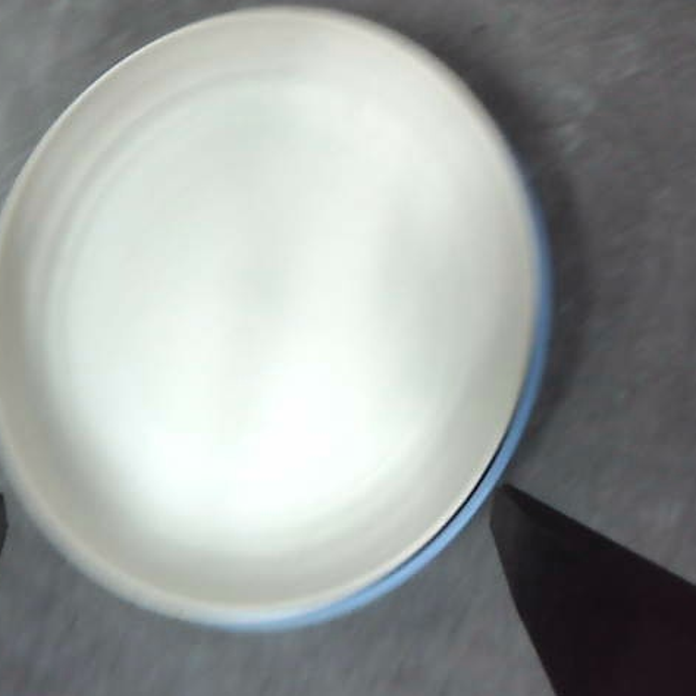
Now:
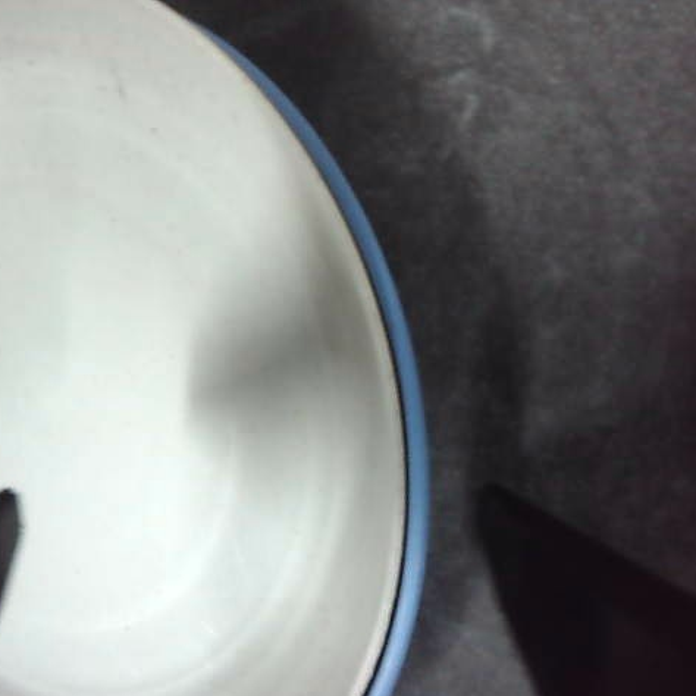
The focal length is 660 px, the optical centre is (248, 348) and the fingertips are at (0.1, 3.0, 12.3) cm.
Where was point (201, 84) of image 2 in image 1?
[425, 108]
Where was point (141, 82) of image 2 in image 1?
[376, 104]
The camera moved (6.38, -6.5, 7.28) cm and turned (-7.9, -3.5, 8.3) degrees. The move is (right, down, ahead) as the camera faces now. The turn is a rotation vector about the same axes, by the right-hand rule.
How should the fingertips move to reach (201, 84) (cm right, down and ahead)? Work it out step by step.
In image 1: (425, 108)
Lens distortion: small
With the camera's turn undone = (425, 108) rotated by (7.9, 3.5, -8.3) degrees = (435, -35)
Disparity in x = 435 - 201 = 234 px
Pixels from centre = 435 - 248 = 187 px
Depth = (focal length × move right - pixels from centre × move ahead) / disparity = (660 × 6.38 - 187 × 7.28) / 234 = (4210.8 - 1361.36) / 234 = 2849.44 / 234 = 12.2 cm
Right of the camera = (x - centre x) × depth / focal length = (201 - 248) × 12.2 / 660 = -0.9 cm
Down from the camera = (y - centre y) × depth / focal length = (84 - 348) × 12.2 / 660 = -4.9 cm
From the fingertips = (right, down, depth) - fingertips = (-0.9, -4.9, 12.2) - (0.1, 3.0, 12.3) = (-1.0, -7.9, -0.1) cm
Is that point where the fingertips would close? no
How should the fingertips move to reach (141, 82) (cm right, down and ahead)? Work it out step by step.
In image 1: (376, 104)
Lens distortion: small
With the camera's turn undone = (376, 104) rotated by (7.9, 3.5, -8.3) degrees = (382, -30)
Disparity in x = 382 - 141 = 241 px
Pixels from centre = 382 - 248 = 134 px
Depth = (focal length × move right - pixels from centre × move ahead) / disparity = (660 × 6.38 - 134 × 7.28) / 241 = (4210.8 - 975.52) / 241 = 3235.28 / 241 = 13.4 cm
Right of the camera = (x - centre x) × depth / focal length = (141 - 248) × 13.4 / 660 = -2.2 cm
Down from the camera = (y - centre y) × depth / focal length = (82 - 348) × 13.4 / 660 = -5.4 cm
From the fingertips = (right, down, depth) - fingertips = (-2.2, -5.4, 13.4) - (0.1, 3.0, 12.3) = (-2.3, -8.4, 1.1) cm
Is that point where the fingertips would close? no
